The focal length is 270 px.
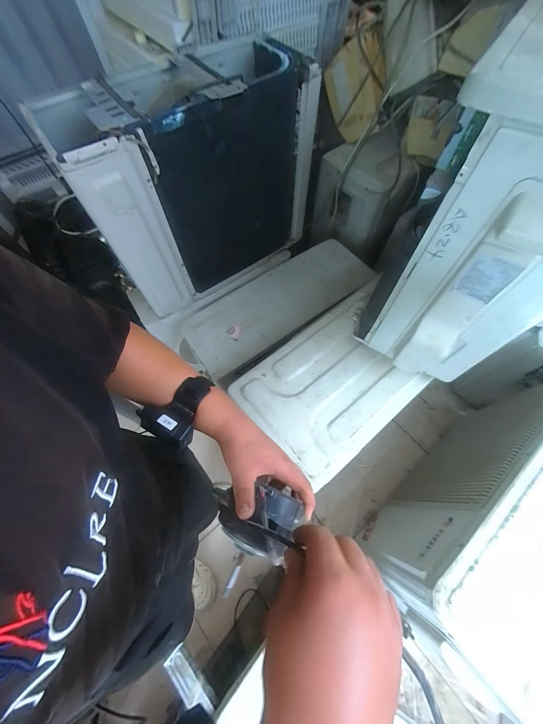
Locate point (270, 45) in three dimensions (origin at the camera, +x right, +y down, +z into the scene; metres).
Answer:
(-0.002, -0.803, 0.692)

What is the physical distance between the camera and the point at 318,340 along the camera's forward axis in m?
0.779

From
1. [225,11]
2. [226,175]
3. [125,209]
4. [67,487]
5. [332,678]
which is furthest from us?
[225,11]

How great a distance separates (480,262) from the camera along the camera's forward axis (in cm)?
41.2

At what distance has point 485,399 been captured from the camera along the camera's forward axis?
48.62 inches

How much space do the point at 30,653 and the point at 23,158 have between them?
1.685 metres

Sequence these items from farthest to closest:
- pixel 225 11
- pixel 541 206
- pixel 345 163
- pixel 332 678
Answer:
pixel 345 163, pixel 225 11, pixel 541 206, pixel 332 678

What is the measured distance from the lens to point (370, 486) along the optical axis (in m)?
1.237

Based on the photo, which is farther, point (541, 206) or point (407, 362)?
point (407, 362)

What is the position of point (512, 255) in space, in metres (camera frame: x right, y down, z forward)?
(0.339, -0.149, 0.383)

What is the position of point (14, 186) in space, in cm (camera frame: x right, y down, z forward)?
(-109.4, -74.8, 116.3)

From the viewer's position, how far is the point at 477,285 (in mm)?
442

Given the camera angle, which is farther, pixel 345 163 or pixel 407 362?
pixel 345 163

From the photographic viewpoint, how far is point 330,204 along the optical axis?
49.04 inches

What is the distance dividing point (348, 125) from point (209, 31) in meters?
0.574

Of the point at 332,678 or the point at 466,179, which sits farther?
the point at 466,179

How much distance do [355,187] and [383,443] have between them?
1.148 m

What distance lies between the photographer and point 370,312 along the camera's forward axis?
0.693m

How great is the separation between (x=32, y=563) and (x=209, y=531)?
1.144 m

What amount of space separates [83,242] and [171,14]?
0.723 metres

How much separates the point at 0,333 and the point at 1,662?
19.4 cm

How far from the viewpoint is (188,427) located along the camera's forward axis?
1.104ft

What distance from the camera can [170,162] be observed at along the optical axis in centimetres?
64.4
